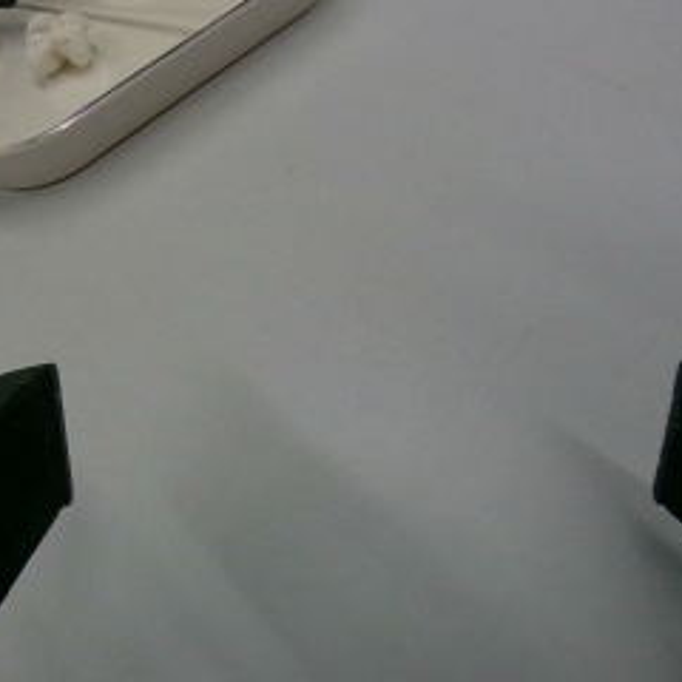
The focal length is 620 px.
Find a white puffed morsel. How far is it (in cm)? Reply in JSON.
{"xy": [58, 32], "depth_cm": 19.8}
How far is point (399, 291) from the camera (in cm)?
13.9
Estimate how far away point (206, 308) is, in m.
0.14
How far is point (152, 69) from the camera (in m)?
0.17
